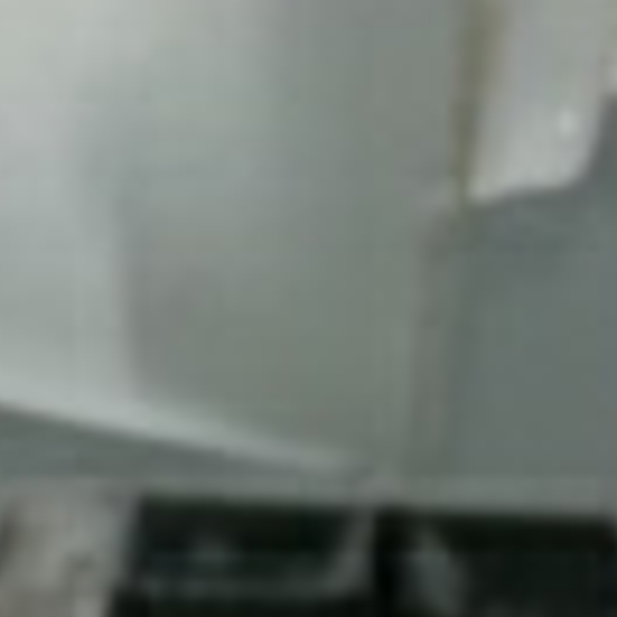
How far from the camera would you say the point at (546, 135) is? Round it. The estimated depth of the point at (546, 135) from the camera is 0.07 m.
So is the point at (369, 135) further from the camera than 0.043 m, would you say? Yes
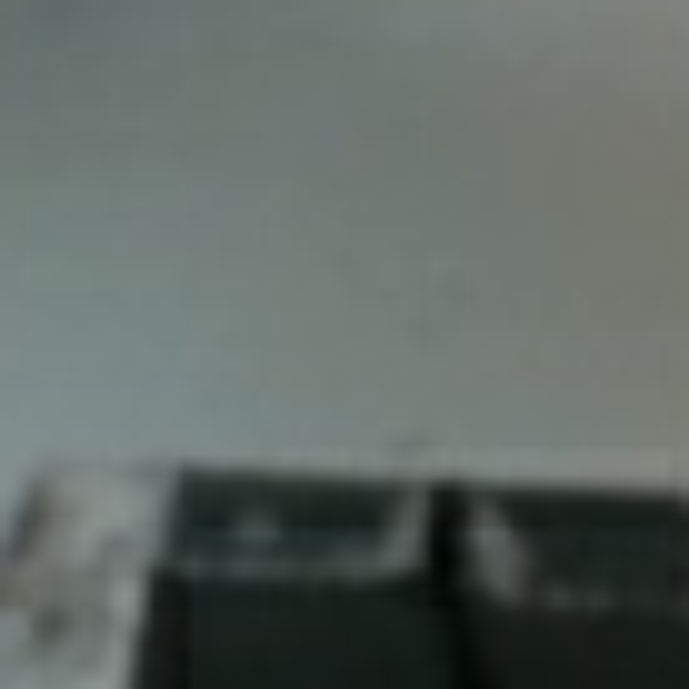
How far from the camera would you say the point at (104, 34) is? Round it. The estimated depth of the point at (104, 34) from the camera is 0.15 m.
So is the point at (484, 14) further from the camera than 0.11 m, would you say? Yes
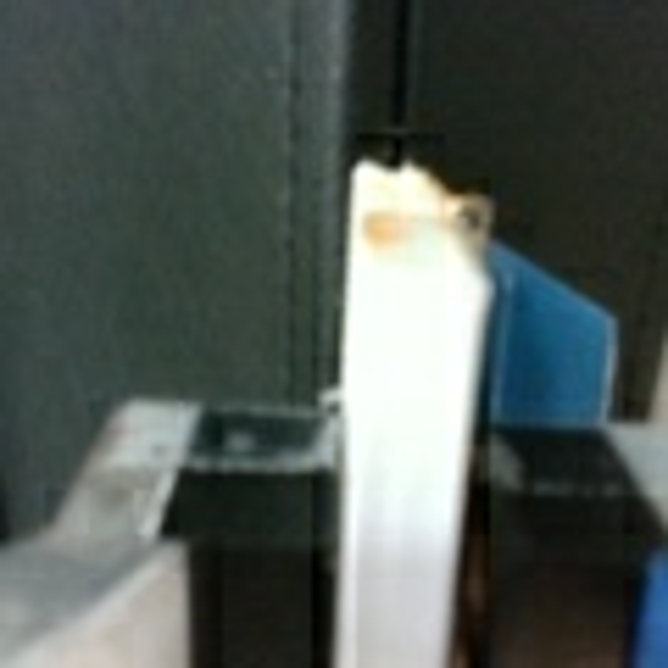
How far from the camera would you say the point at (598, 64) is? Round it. The estimated depth of the point at (598, 64) from the camera is 0.07 m.
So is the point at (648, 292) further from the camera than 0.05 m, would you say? Yes
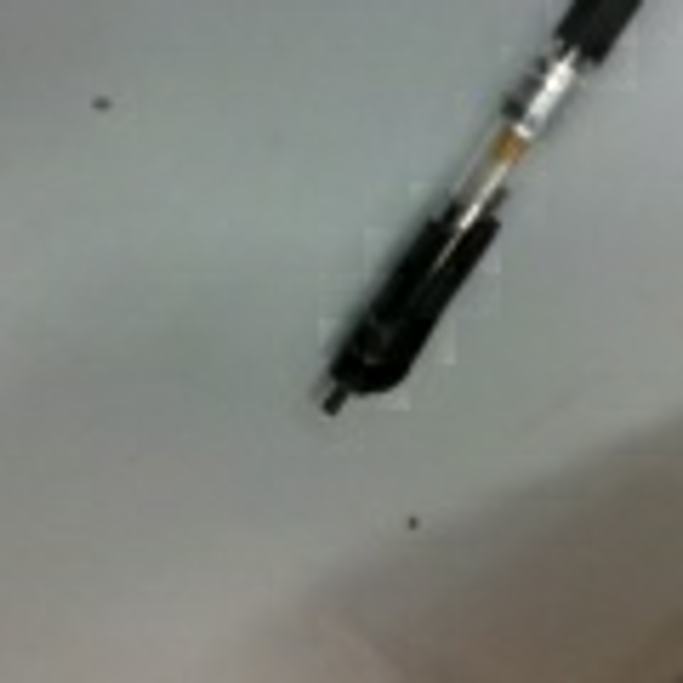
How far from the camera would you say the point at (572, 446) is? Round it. The estimated depth of the point at (572, 446) from the camera is 0.22 m.
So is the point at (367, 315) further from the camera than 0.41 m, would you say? No
